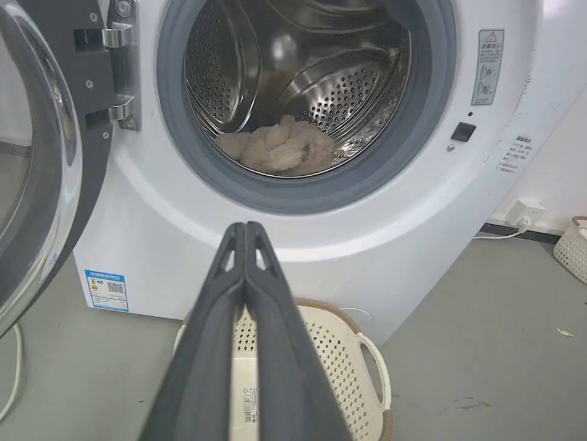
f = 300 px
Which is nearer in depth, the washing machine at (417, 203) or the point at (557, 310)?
washing machine at (417, 203)
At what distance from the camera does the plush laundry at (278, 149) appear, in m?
0.534
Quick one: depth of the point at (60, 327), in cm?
51.1
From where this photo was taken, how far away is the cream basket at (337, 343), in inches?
21.7
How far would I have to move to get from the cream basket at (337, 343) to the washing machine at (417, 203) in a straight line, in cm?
28.2
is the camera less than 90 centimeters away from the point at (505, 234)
no
